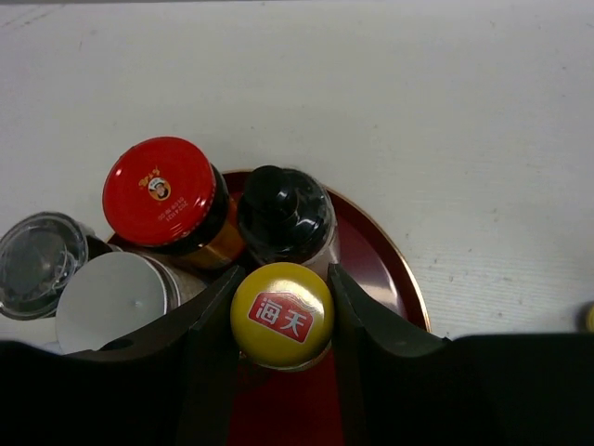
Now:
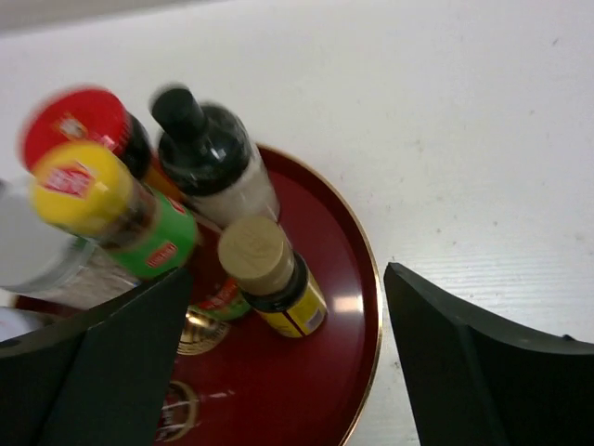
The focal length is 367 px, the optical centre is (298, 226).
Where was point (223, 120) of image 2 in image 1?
[310, 195]
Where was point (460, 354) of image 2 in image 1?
on the gripper
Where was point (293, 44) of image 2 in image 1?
[375, 65]
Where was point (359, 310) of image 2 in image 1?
hidden
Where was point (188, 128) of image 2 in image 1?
[279, 207]
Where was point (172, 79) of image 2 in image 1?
[241, 85]
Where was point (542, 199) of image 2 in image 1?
out of view
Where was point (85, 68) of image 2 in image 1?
[153, 57]
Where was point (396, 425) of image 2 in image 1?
out of view
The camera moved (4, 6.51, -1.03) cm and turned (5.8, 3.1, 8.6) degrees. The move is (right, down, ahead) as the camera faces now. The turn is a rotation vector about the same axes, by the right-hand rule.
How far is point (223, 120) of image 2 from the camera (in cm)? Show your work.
In image 1: (310, 195)
Lens distortion: small
Without the rotation = (310, 195) rotated by (-5.8, -3.1, -8.6) degrees = (288, 232)
Parallax in y = 232 - 120 = 112 px
Pixels from centre = 232 - 226 = 6 px
Depth = (focal length * move down - pixels from centre * move ahead) / parallax = (367 * 6.51 - 6 * (-1.03)) / 112 = (2389.17 - (-6.18)) / 112 = 2395.35 / 112 = 21.4 cm
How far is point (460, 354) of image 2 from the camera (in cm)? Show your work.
In image 1: it moves with the camera, so can't triangulate
Depth by eye ≈ 7.9 cm
